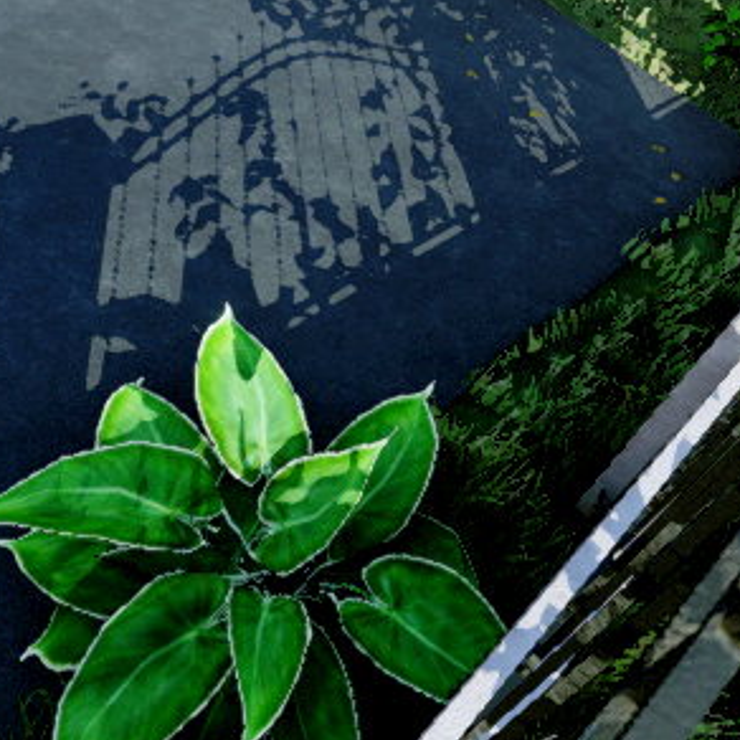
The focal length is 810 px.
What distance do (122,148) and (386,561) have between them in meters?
2.91

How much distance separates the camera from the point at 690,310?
4515 millimetres

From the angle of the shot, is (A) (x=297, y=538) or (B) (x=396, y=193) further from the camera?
(B) (x=396, y=193)

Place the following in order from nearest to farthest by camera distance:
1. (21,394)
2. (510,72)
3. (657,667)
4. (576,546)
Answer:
(657,667), (21,394), (576,546), (510,72)

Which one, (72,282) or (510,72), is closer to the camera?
(72,282)

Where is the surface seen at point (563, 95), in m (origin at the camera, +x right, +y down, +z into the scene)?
(1.55, -2.20, 6.10)

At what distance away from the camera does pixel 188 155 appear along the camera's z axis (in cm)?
460

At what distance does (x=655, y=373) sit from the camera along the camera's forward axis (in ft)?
15.0

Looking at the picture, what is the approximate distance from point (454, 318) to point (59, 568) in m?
2.35

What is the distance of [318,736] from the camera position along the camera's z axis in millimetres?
2468

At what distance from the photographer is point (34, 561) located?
9.03 ft

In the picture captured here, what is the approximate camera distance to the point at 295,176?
15.5 feet

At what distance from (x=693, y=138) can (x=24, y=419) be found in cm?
528

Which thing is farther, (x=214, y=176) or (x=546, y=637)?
(x=214, y=176)

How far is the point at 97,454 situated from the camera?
2.62 m

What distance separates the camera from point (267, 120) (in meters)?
4.97

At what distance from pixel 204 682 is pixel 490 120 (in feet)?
14.2

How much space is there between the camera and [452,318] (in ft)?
14.3

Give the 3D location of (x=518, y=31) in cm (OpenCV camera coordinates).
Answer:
(128, -294, 656)

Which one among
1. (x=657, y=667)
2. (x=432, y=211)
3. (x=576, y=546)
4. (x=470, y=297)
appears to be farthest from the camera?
(x=432, y=211)

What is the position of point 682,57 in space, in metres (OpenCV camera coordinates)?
(2.99, -2.99, 7.19)

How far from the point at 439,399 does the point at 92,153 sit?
2.33 metres

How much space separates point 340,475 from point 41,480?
2.94 ft
